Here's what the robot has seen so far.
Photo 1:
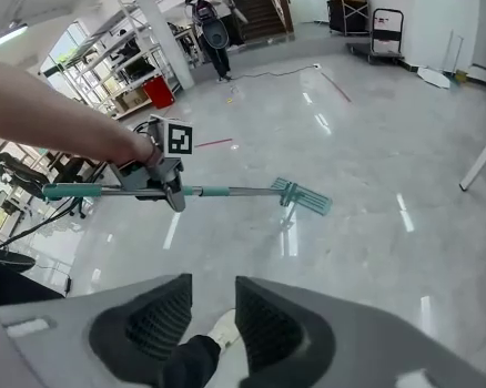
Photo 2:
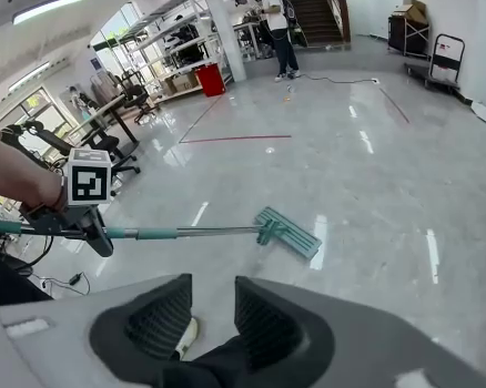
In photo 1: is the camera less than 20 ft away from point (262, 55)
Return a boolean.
True
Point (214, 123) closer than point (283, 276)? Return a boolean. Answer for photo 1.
False
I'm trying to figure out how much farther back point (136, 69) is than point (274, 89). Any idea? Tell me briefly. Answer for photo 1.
Seen from the camera, point (136, 69) lies further off than point (274, 89) by about 2.4 ft.
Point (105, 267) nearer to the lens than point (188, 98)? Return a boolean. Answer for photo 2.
True
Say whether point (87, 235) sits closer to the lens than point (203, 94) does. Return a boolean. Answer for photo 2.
True
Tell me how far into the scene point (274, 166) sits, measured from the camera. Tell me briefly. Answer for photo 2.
Point (274, 166) is at a depth of 3.7 ft.
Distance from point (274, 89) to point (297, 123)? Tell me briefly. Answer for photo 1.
Straight-line distance, point (297, 123) to point (274, 89): 2.6 ft.
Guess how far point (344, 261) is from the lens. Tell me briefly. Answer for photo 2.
From where the picture was taken, point (344, 261) is about 2.2 ft away.
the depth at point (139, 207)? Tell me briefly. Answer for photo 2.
The depth of point (139, 207) is 3.8 ft.
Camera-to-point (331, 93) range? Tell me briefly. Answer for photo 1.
The depth of point (331, 93) is 4.8 ft.
